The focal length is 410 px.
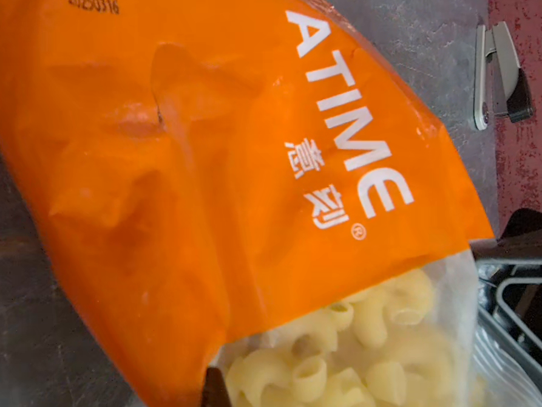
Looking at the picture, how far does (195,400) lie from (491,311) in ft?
0.423

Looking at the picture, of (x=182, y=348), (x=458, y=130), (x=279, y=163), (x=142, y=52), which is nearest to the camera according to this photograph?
(x=182, y=348)

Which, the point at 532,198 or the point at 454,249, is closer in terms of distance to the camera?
the point at 454,249

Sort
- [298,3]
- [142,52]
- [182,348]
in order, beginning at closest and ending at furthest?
[182,348] → [142,52] → [298,3]

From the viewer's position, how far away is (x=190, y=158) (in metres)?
0.112

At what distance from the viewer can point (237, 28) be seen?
13.3 centimetres

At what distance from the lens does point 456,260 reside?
154 millimetres

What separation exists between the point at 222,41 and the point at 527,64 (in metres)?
0.762

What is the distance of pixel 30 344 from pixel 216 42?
0.393 feet

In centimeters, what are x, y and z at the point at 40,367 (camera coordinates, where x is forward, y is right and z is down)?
(14.3, -8.5, 5.6)

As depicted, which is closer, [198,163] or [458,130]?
[198,163]

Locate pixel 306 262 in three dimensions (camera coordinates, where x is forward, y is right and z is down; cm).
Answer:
(12.3, 0.9, 1.5)

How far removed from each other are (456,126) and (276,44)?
18.82 inches

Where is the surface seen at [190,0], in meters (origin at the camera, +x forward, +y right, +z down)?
(0.125, -0.026, -0.061)

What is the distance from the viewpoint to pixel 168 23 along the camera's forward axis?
0.389 feet

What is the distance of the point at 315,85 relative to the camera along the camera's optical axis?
0.146 m

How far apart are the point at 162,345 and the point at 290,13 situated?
115 mm

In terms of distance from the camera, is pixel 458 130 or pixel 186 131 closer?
pixel 186 131

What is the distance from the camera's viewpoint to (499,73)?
24.66 inches

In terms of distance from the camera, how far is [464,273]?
0.503 feet

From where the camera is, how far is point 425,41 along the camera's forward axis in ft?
1.574

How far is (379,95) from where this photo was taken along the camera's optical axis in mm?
157

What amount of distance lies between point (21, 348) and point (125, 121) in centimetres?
9.4
